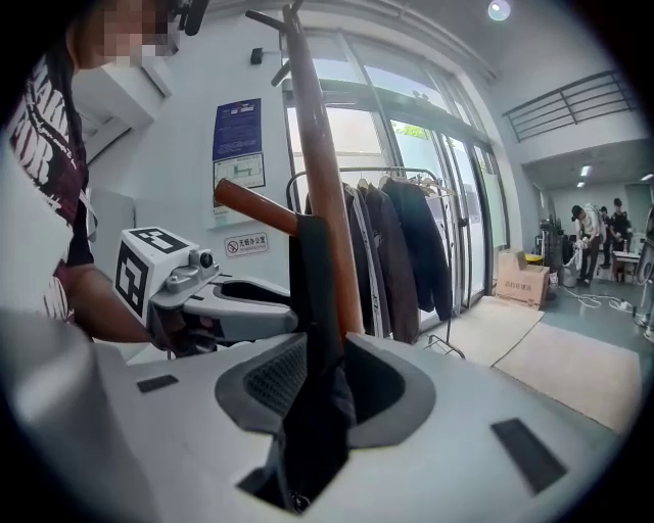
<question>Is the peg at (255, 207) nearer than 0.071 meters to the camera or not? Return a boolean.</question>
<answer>false</answer>
